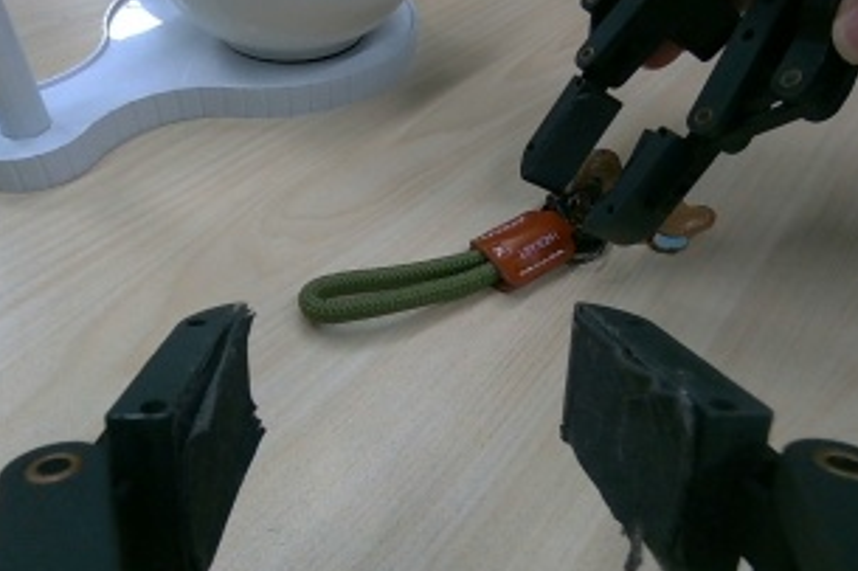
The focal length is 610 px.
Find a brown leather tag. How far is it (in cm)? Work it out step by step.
Position in the image: (527, 246)
Edges: (513, 219), (541, 274)
Span in the image = √((541 − 513)² + (274 − 219)²) = 62 px
Real span ≈ 2.3 cm
Depth = focal length × real span ÷ span in the image = 610 × 2.3 ÷ 62 = 22.6 cm
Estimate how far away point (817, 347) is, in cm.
20.2
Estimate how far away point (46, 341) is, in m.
0.20
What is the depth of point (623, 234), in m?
0.20
